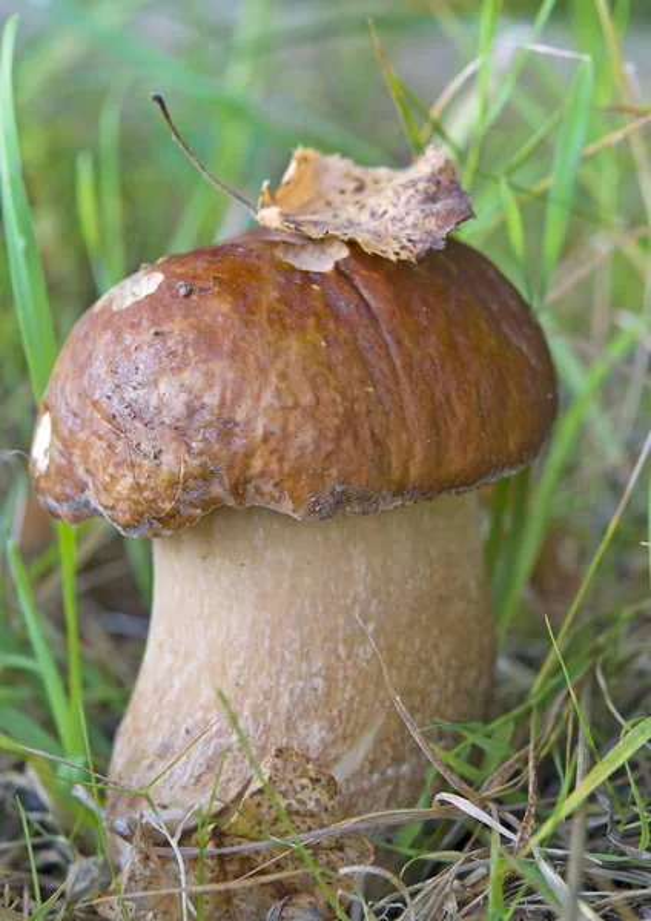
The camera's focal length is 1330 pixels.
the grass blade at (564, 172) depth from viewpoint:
0.29 m.
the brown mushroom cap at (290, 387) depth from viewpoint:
0.23 m.
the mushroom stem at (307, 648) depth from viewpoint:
0.26 m.
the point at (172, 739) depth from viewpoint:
0.26 m.
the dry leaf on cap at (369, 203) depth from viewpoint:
0.27 m.
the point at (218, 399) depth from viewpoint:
0.23 m.
